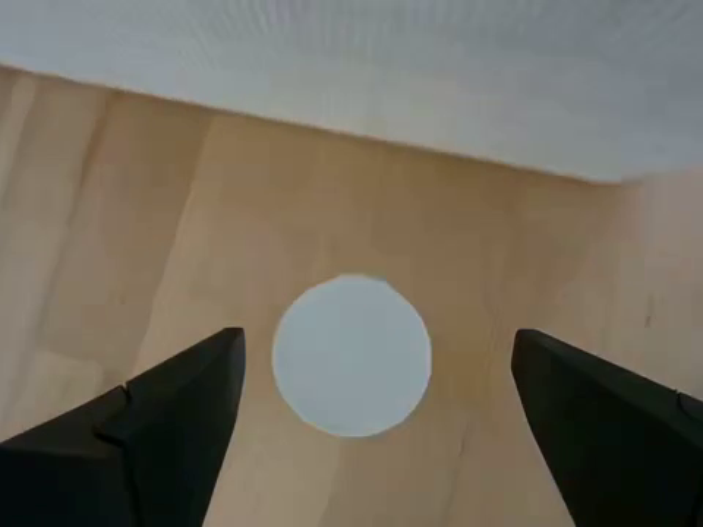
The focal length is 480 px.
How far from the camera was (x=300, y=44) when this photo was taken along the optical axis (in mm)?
122

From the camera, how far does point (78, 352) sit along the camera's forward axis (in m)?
0.190

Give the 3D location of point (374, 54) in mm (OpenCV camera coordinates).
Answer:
(5, -52, 120)

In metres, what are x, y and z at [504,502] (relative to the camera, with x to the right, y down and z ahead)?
(0.061, 0.097, 0.194)

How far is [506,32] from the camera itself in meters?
0.100

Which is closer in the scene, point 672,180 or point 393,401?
point 393,401

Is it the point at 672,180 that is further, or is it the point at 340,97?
the point at 672,180

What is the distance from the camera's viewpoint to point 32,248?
19.4 cm

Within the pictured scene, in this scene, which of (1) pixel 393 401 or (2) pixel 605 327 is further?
(2) pixel 605 327

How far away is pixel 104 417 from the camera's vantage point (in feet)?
0.205

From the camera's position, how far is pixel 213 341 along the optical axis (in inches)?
3.73

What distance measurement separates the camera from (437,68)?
119mm

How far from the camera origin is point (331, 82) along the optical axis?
0.465ft

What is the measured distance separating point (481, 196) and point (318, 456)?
0.127 m

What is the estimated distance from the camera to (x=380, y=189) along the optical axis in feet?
0.660

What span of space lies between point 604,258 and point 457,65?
0.415ft

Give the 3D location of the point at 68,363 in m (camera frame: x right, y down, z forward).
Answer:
(-0.119, 0.042, 0.189)

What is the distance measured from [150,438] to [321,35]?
0.097 meters

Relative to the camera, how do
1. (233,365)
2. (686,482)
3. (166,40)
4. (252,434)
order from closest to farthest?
(686,482)
(233,365)
(166,40)
(252,434)

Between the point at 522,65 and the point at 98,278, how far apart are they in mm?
175

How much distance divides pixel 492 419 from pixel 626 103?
12.9 centimetres

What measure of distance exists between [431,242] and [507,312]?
0.042 meters

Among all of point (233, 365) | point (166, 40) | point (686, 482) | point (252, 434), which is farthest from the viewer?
point (252, 434)
